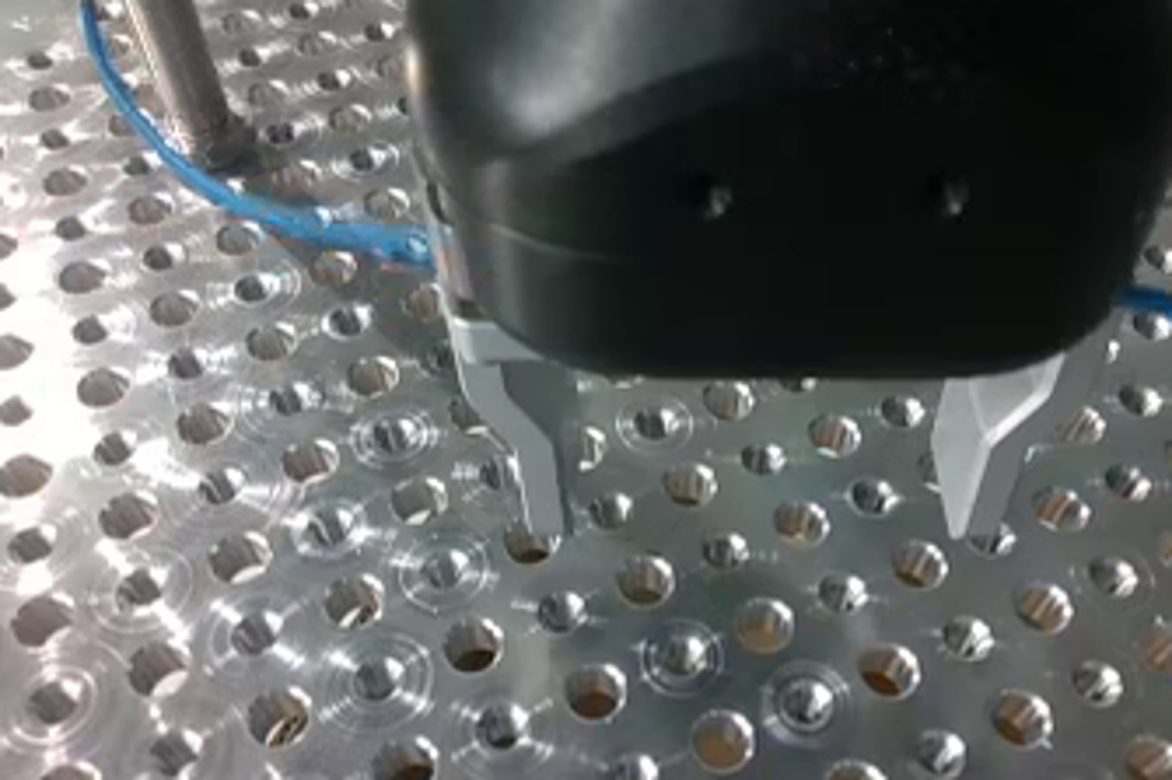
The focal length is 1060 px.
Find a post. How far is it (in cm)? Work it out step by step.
Pixel: (180, 68)
Edge pixels: (161, 90), (216, 66)
Apparent size = sqrt((216 - 161)^2 + (90 - 66)^2) = 60 px
True size ≈ 1.1 cm
Depth = focal length * true size / apparent size = 1060 * 1.1 / 60 = 19.4 cm
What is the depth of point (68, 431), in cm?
17.9
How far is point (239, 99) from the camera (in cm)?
23.0
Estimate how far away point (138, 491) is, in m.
0.173
